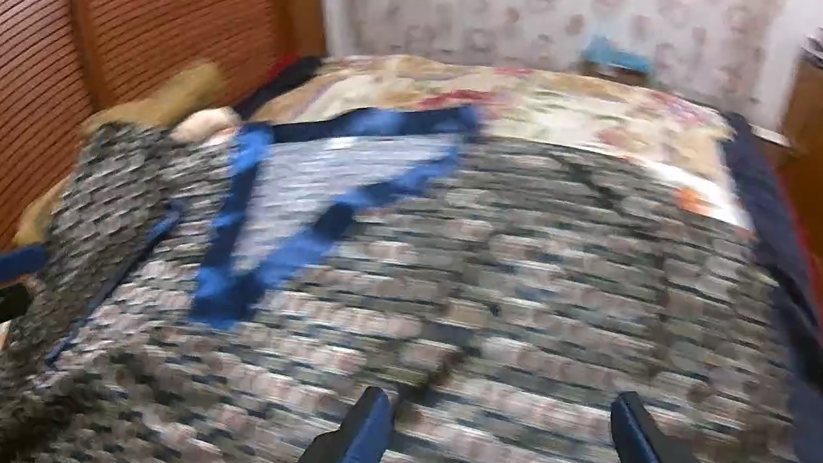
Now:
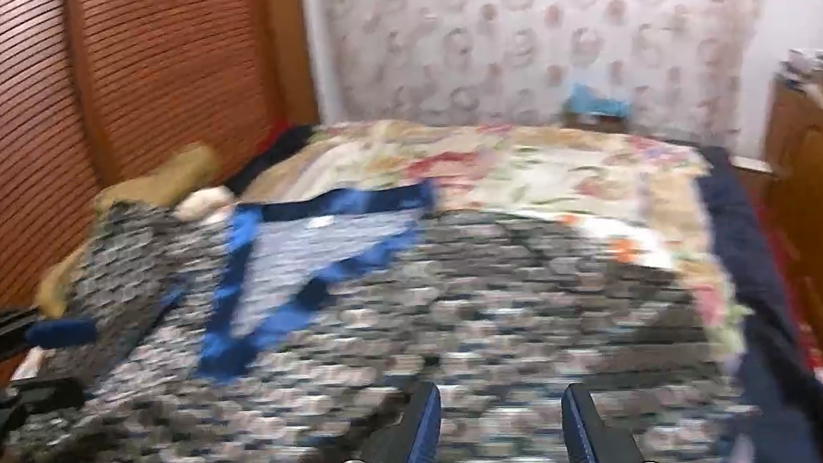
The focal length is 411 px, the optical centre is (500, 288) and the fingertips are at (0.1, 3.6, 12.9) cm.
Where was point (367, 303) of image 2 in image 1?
[403, 234]
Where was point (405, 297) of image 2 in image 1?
[451, 230]
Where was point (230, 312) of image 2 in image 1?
[231, 243]
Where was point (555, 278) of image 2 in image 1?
[629, 221]
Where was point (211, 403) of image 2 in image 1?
[205, 356]
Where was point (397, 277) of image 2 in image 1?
[440, 205]
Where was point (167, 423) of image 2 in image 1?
[152, 380]
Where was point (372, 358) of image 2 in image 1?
[414, 302]
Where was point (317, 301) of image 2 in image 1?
[340, 230]
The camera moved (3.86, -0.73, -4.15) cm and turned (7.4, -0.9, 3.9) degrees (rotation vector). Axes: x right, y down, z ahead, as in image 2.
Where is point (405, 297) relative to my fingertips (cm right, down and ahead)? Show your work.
Same point in image 1: (451, 230)
Lens distortion: small
Corrected for the turn = (451, 230) rotated by (-7.4, 0.9, -3.9) degrees = (456, 287)
Shift in x = 456 - 405 = 51 px
Pixels from centre = 456 - 500 = -44 px
Depth = (focal length * move right - pixels from centre * move ahead) / shift = (411 * 3.86 - (-44) * (-4.15)) / 51 = (1586.46 - 182.6) / 51 = 1403.86 / 51 = 27.5 cm
Right of the camera = (x - centre x) * depth / focal length = (405 - 500) * 27.5 / 411 = -6.4 cm
Down from the camera = (y - centre y) * depth / focal length = (297 - 288) * 27.5 / 411 = 0.6 cm
Offset = (right, down, depth) - fingertips = (-6.4, 0.6, 27.5) - (0.1, 3.6, 12.9) = (-6.5, -3.0, 14.6) cm
Would closing now pinch that exact spot? no
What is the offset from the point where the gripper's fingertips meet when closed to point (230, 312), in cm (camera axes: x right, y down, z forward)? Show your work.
Same point in image 1: (231, 243)
Lens distortion: too large to triangulate
Estimated depth: about 27.0 cm
Right of the camera: about -21.1 cm
Down from the camera: about 1.9 cm
Offset = (right, down, depth) - fingertips = (-21.1, 1.9, 27.0) - (0.1, 3.6, 12.9) = (-21.2, -1.7, 14.1) cm
Would closing now pinch that exact spot? no
